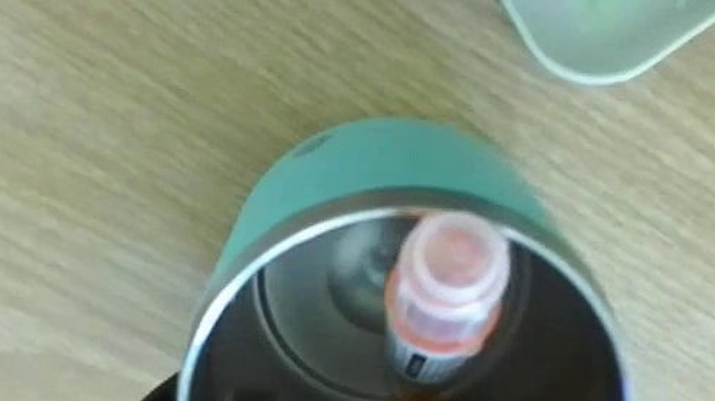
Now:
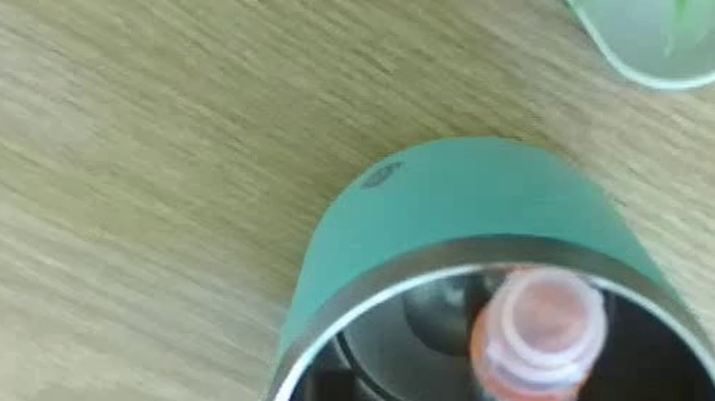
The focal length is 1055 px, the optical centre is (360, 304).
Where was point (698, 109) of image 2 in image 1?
[614, 108]
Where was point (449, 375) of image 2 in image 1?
[367, 353]
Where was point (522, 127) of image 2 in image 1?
[450, 114]
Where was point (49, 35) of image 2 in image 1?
out of view
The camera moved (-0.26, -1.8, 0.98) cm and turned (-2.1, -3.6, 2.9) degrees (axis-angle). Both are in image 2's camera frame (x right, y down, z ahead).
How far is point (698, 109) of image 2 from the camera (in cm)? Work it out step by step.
Match in image 1: (614, 108)
Lens distortion: small
Corrected for the turn = (614, 108) rotated by (2.1, 3.6, -2.9) degrees = (676, 49)
Parallax in y = 49 − 109 = -60 px
Pixels from centre = 49 − 304 = -255 px
Depth = (focal length × move down − pixels from centre × move ahead) / parallax = (1055 × (-1.8) − (-255) × 0.98) / (-60) = (-1899 − (-249.9)) / (-60) = -1649.1 / (-60) = 27.5 cm
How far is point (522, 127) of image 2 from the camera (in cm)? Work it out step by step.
Match in image 1: (450, 114)
Lens distortion: small
Corrected for the turn = (450, 114) rotated by (2.1, 3.6, -2.9) degrees = (507, 66)
Parallax in y = 66 − 127 = -61 px
Pixels from centre = 66 − 304 = -238 px
Depth = (focal length × move down − pixels from centre × move ahead) / parallax = (1055 × (-1.8) − (-238) × 0.98) / (-61) = (-1899 − (-233.24)) / (-61) = -1665.76 / (-61) = 27.3 cm
